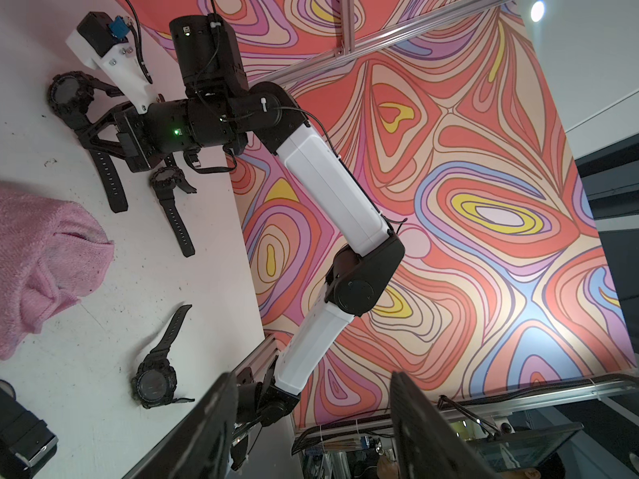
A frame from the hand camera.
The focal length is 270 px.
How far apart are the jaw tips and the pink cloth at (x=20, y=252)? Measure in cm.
27.2cm from the fingertips.
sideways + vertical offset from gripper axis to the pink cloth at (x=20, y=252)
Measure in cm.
Move 23.8cm to the left and 2.2cm down.
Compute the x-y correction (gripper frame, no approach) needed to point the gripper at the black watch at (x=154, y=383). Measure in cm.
Go 20.0cm to the left and 22.3cm down.
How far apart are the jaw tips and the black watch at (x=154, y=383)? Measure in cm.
34.1cm from the fingertips.
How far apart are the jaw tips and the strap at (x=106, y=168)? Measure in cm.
41.6cm from the fingertips.
